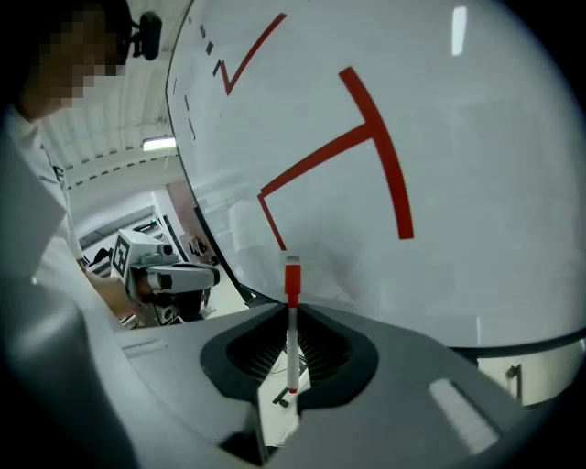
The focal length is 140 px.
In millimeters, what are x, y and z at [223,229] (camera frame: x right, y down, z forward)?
(-171, -10, 319)

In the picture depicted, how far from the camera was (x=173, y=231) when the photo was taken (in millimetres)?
4564

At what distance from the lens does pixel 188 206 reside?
4.240 m

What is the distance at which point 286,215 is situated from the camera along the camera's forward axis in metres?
0.154

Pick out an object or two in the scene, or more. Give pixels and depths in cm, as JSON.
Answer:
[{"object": "whiteboard marker", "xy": [291, 334], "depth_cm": 10.0}]

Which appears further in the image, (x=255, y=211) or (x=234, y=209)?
(x=234, y=209)

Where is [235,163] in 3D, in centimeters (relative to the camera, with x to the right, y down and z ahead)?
(-8.1, -9.8, 17.4)

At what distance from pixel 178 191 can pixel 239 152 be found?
242.02 inches

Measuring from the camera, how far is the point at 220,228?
339 mm

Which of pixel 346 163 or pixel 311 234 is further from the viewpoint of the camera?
pixel 311 234

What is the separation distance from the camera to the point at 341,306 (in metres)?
0.158

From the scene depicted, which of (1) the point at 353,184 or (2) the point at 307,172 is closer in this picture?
(1) the point at 353,184

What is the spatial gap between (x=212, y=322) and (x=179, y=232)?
6.647 metres

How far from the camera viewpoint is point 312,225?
13.4 cm

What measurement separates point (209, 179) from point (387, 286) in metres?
0.348

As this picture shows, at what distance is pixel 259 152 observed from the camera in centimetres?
13.7

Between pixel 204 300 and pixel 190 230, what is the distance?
5962 mm

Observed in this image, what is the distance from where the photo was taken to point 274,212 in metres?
0.164
